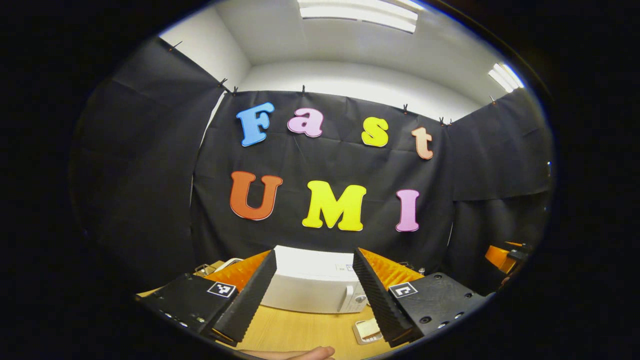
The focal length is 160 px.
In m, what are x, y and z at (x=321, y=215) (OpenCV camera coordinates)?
(0.019, 0.206, 0.861)

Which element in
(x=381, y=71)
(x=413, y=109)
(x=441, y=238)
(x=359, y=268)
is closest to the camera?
(x=359, y=268)

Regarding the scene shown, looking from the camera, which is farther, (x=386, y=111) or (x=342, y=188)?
(x=386, y=111)

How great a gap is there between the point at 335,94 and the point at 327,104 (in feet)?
0.464

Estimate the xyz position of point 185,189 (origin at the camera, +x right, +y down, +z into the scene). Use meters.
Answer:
(-0.822, 0.052, 0.736)

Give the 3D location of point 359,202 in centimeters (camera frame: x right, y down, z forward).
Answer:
(23.5, 13.2, 87.8)

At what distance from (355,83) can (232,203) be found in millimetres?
1691

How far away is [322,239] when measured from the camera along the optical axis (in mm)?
828

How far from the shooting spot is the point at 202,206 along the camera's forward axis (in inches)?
31.54

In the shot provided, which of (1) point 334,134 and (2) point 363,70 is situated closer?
(1) point 334,134

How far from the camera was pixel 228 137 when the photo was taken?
0.891m

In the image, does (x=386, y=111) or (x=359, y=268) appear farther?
(x=386, y=111)

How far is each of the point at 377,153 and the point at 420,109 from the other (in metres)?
0.781

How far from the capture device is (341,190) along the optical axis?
2.937 ft

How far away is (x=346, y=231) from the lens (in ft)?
2.759

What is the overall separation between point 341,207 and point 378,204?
0.736 feet

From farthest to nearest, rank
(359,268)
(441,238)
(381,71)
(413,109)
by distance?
(381,71) → (413,109) → (441,238) → (359,268)

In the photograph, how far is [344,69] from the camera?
1.430m

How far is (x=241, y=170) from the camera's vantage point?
0.871m

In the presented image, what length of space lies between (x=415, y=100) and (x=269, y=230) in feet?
5.649

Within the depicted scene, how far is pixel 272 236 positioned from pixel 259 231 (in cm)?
8.2

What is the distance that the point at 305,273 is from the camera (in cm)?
44.8

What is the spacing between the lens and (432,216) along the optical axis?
84.8 cm
